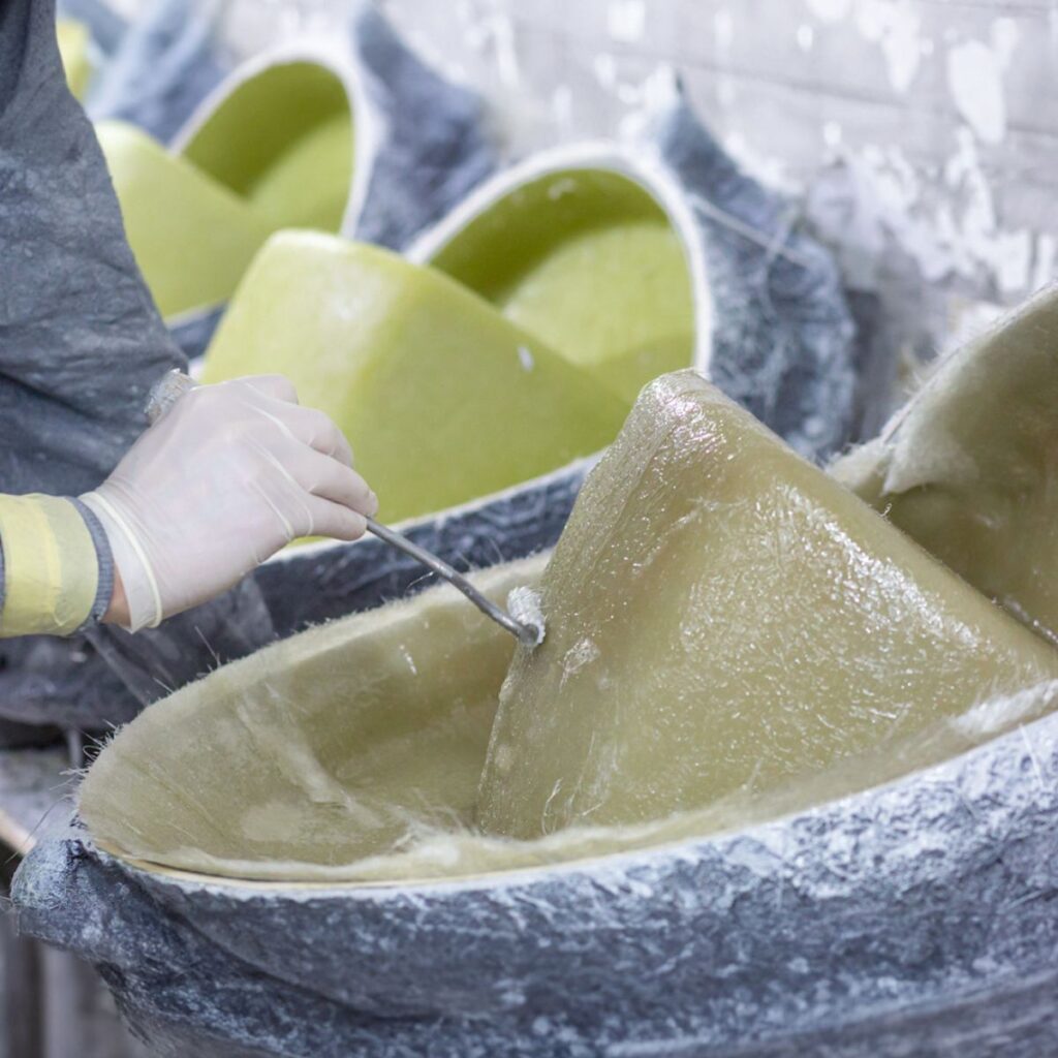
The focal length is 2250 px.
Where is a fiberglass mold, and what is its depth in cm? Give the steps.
Position in the image: (727, 338)
Edge pixels: (41, 718), (784, 211)
Size in pixels = √((784 - 41)² + (718 - 211)²) = 899 px
Physical size ≈ 68.5 cm
Depth = focal length · physical size / size in pixels = 2250 · 68.5 / 899 = 171.4 cm
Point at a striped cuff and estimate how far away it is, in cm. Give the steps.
Position in the image: (101, 561)
Edge pixels: (90, 507), (101, 619)
Size in pixels = √((101 - 90)² + (619 - 507)²) = 113 px
Physical size ≈ 5.7 cm
Depth = focal length · physical size / size in pixels = 2250 · 5.7 / 113 = 113.5 cm
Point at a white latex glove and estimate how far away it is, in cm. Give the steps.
Position in the image: (224, 494)
Edge pixels: (115, 558), (337, 429)
Size in pixels = √((337 - 115)² + (558 - 429)²) = 257 px
Physical size ≈ 13.3 cm
Depth = focal length · physical size / size in pixels = 2250 · 13.3 / 257 = 116.4 cm
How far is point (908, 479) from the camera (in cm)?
128.1
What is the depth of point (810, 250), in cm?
175.6
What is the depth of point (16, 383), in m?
1.351
